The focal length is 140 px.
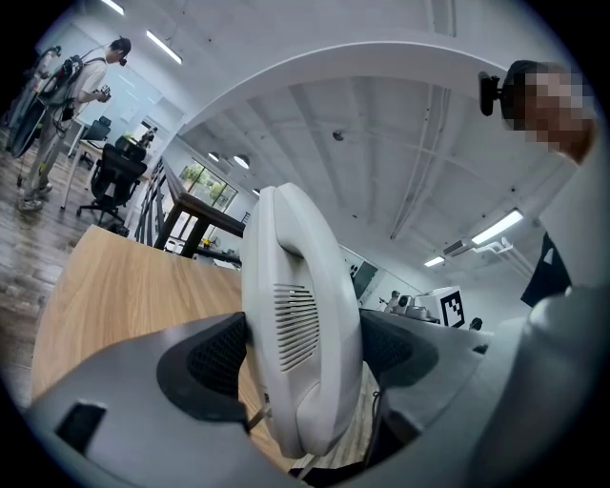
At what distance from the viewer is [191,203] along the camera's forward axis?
0.533m

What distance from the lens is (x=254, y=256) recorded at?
8.9 centimetres

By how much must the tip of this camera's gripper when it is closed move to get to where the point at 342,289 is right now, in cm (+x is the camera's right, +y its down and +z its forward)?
(1.3, -2.9, -3.7)

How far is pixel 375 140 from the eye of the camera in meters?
2.264

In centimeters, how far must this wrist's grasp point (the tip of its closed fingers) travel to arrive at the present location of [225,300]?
55.0

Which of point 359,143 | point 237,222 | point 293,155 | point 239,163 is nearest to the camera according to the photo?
point 237,222

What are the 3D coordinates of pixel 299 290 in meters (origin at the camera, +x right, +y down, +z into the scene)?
(-0.003, 0.028, 0.086)

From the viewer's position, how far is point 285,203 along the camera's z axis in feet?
0.299

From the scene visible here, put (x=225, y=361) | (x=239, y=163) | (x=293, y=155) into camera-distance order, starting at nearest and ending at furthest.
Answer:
(x=225, y=361)
(x=239, y=163)
(x=293, y=155)

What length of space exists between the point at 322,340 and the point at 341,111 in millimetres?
3330

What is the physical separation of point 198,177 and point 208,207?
21.860ft

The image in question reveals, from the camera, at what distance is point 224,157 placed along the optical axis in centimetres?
538.7

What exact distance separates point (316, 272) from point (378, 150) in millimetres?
3368

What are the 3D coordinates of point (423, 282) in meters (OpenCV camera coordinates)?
(4.408, 1.430, 4.324)

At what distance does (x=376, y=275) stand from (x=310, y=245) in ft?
19.310

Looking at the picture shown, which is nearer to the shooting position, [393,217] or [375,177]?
[375,177]

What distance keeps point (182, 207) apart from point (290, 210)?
2.270 feet

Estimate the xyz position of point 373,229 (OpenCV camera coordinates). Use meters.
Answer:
(2.744, -0.584, 5.384)

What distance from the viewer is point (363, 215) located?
5.080m

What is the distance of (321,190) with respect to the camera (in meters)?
5.192

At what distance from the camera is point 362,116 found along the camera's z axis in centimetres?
193.6

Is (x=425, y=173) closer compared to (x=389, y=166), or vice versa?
(x=425, y=173)

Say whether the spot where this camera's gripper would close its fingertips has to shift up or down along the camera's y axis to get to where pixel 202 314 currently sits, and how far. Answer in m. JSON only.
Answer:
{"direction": "down", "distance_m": 0.169}

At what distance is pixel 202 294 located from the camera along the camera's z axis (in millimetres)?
451

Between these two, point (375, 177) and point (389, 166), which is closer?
point (389, 166)

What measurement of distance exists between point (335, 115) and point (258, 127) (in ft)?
8.088

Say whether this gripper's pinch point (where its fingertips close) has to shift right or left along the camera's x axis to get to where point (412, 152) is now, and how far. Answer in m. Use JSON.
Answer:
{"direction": "right", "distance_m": 1.913}
